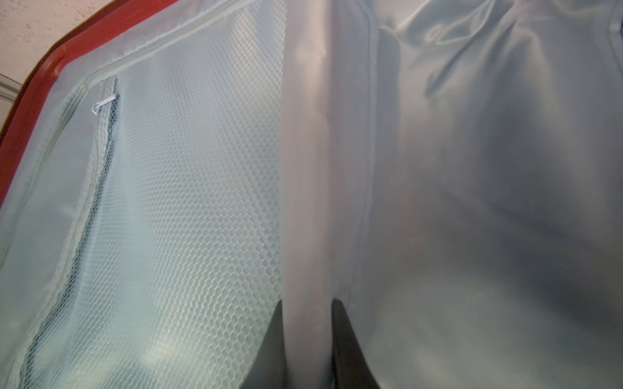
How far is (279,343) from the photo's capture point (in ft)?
0.232

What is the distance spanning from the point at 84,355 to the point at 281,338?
0.408 ft

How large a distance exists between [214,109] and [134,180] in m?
0.063

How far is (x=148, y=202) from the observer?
0.397ft

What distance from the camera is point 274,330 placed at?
0.076 meters

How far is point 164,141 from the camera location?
130 mm

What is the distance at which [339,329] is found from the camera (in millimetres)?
76

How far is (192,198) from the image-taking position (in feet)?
0.371

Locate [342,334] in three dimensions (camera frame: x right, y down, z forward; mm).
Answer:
(12, 45, 74)

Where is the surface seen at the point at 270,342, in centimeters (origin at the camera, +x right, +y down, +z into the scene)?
(-1.2, 4.6, 7.1)

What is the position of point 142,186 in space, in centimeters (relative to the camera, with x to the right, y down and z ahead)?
(-9.6, -0.3, 12.5)

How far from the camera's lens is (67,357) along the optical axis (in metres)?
0.119

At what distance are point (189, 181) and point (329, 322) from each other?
95mm

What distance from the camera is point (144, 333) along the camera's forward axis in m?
0.108

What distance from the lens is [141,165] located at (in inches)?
5.10
